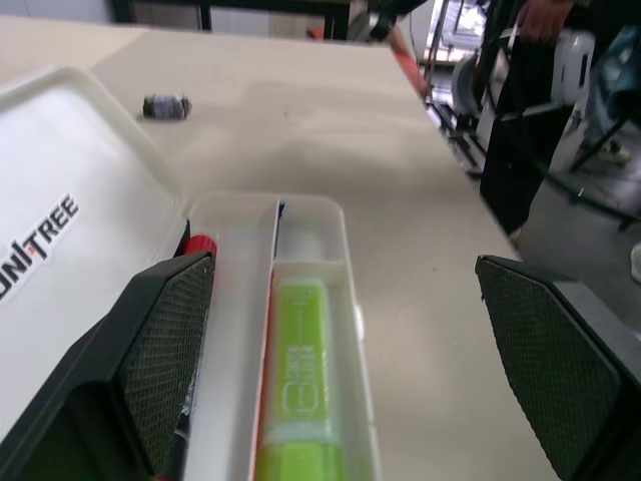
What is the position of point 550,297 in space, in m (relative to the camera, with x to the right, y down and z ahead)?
(0.043, 0.010, 0.073)

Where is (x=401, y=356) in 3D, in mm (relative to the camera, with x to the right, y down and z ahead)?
(34, 47, 165)

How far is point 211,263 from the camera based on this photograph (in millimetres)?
105

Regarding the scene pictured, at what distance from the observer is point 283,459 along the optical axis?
0.382 feet

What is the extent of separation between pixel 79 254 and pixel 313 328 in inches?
3.44

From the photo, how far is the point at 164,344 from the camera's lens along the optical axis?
0.071 metres

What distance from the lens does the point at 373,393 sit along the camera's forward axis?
0.494ft

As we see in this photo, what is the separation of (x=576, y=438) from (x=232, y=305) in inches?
5.50

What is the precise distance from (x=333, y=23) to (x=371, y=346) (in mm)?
1180

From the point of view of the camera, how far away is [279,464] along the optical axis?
11.5 centimetres

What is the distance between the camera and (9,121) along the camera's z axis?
12.5 centimetres

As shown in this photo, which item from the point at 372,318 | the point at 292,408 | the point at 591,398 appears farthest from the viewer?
the point at 372,318

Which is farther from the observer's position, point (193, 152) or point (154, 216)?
point (193, 152)

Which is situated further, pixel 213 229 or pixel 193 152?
pixel 193 152

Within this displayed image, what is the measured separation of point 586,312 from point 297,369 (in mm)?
97

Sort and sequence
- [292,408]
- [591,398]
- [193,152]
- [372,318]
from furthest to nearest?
[193,152]
[372,318]
[292,408]
[591,398]

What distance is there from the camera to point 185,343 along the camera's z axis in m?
0.081

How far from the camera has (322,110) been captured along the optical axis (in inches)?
14.96

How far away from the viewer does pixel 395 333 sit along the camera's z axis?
6.87 inches

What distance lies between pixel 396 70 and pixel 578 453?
21.29 inches

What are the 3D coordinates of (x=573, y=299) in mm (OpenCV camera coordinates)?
(46, 10, 71)

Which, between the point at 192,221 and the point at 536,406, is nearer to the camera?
the point at 536,406
